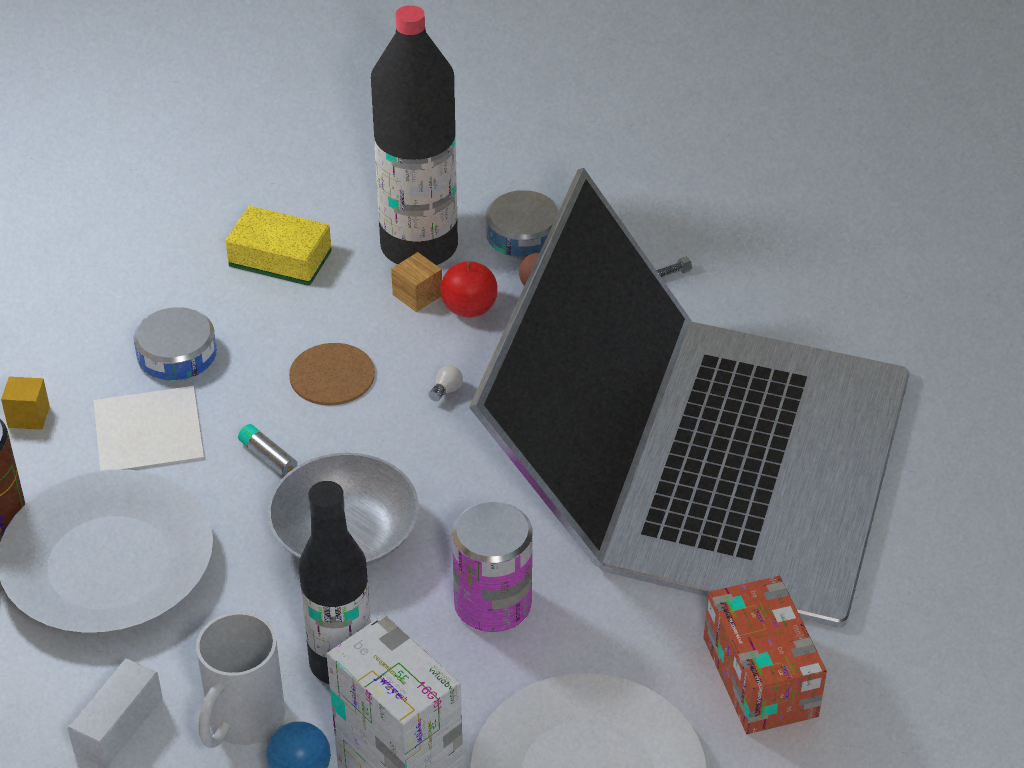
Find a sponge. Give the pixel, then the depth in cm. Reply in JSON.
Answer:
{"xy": [278, 245], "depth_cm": 228.6}

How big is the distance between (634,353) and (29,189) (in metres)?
0.767

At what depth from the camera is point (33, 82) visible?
2.560 metres

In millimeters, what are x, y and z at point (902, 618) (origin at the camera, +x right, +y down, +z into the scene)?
(370, 222, 1970)

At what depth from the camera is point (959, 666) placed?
1.930 m

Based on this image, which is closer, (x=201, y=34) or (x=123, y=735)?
(x=123, y=735)

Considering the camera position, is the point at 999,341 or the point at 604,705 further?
the point at 999,341

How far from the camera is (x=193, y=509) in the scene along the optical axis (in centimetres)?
203.7

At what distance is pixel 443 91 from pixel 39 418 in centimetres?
53.7

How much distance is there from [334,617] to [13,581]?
1.127 ft

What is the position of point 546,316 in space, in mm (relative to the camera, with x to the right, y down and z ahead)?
(34, -66, 2023)

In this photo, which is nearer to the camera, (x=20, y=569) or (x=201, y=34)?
(x=20, y=569)

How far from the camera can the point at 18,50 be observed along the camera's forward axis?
260.7 cm

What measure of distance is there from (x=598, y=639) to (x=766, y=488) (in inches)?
9.81

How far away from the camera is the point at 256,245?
228.6 cm

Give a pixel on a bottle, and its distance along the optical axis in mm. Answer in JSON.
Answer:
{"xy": [415, 144], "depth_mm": 2195}

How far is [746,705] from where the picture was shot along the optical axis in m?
1.855

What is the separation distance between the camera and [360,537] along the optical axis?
2034 mm

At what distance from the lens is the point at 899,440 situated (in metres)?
2.134
